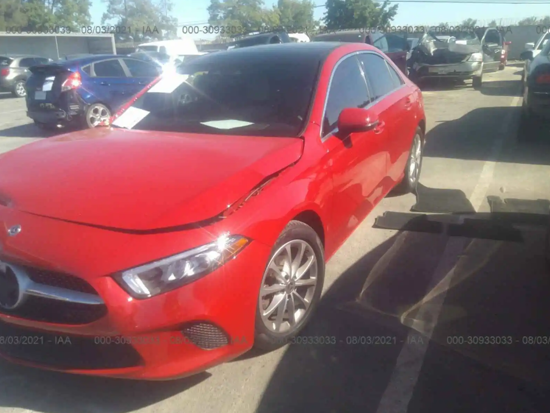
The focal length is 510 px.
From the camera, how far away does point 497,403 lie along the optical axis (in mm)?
2491

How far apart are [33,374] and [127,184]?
114cm

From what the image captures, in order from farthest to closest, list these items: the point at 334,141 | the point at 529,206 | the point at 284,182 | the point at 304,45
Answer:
1. the point at 529,206
2. the point at 304,45
3. the point at 334,141
4. the point at 284,182

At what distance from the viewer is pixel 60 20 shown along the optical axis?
60.4m

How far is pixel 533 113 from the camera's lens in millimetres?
7162

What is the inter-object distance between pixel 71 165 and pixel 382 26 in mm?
36630

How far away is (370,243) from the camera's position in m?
4.35

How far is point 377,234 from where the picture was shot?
4.55 meters

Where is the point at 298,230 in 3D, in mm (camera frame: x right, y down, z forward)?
(126, 131, 2772)

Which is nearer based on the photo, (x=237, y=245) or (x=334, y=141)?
(x=237, y=245)

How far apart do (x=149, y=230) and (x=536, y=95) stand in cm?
653

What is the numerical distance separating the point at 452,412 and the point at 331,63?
7.82ft

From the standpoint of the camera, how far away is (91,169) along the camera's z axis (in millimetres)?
2796

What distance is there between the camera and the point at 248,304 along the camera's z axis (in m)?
2.43

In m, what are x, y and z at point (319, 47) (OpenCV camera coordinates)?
(0.34, -1.22, 4.00)

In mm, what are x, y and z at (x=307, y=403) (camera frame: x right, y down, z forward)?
(158, 957, 2492)

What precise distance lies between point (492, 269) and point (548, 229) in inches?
19.9

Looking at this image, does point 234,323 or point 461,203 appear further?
point 461,203

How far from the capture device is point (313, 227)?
3043 millimetres

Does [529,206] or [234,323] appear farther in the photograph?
[529,206]

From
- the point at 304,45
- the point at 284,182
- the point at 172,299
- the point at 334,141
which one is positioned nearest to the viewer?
the point at 172,299

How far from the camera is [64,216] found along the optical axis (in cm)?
234

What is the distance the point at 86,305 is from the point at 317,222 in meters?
1.41
